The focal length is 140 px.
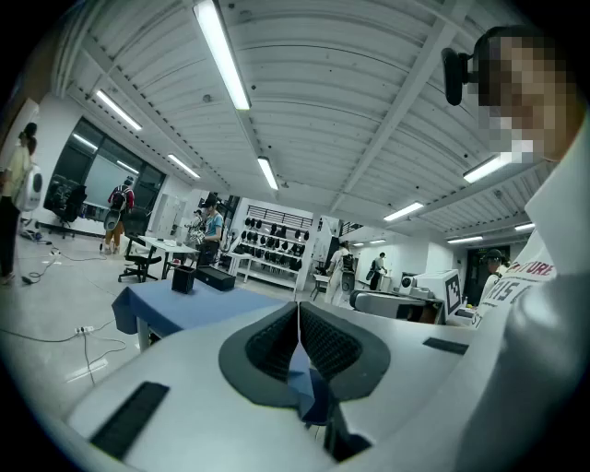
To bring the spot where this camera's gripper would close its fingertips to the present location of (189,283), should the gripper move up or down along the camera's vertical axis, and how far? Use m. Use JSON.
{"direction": "down", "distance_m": 0.192}

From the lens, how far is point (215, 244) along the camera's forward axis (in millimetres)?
1881

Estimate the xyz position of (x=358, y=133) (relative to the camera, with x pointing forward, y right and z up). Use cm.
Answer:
(157.7, 86.4, 140.2)

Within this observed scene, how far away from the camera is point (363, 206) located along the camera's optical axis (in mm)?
3686

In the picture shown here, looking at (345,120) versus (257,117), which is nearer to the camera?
(345,120)

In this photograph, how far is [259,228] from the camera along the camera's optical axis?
4.013 metres

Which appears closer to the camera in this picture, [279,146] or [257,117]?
[257,117]

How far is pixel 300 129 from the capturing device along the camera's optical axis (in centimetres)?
178.5

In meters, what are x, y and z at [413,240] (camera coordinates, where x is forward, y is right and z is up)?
(3.850, 3.948, -0.181)

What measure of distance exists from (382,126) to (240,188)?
4.719m

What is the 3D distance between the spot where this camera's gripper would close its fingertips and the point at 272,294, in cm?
338.1

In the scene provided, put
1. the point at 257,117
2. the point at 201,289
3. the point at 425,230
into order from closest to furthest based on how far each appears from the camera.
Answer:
the point at 201,289, the point at 257,117, the point at 425,230

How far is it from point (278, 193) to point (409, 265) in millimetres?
4995

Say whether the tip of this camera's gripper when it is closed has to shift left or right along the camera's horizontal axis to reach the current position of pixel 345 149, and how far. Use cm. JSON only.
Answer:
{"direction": "right", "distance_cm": 79.2}

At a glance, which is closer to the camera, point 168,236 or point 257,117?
point 257,117

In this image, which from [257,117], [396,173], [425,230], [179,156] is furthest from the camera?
[425,230]

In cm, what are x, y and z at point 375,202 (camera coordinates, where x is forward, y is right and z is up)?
(299.1, 189.8, 76.8)

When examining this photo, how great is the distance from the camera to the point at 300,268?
152.28 inches

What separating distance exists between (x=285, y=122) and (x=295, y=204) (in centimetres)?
300.7

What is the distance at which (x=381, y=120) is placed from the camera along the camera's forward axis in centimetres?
123.7

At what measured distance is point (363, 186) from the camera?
111.11 inches

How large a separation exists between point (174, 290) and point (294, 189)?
379.9cm

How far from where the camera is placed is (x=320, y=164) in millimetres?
2541

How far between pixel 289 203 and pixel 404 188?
3.374 m

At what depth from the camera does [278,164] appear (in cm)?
288.6

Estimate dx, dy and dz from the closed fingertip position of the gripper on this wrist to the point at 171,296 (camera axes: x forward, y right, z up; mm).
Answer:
(380, -580, -233)

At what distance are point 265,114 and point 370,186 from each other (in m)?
2.434
